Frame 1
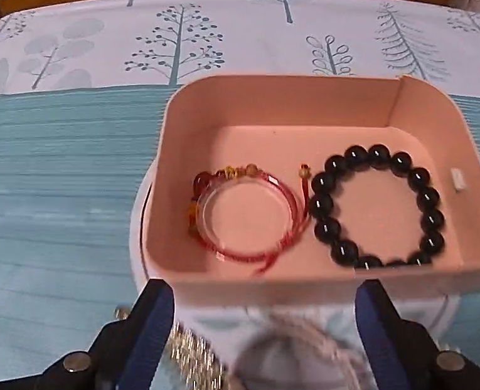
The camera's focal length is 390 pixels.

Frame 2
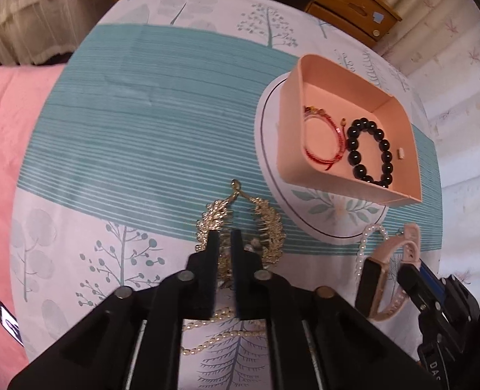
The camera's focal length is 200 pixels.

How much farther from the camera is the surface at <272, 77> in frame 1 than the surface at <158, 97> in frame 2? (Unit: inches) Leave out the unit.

2.6

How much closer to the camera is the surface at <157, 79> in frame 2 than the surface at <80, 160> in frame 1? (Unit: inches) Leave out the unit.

3.5

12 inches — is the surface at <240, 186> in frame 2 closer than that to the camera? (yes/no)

Yes

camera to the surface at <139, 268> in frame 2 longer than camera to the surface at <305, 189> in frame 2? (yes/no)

No

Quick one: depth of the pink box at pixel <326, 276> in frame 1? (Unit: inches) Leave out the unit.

6.1

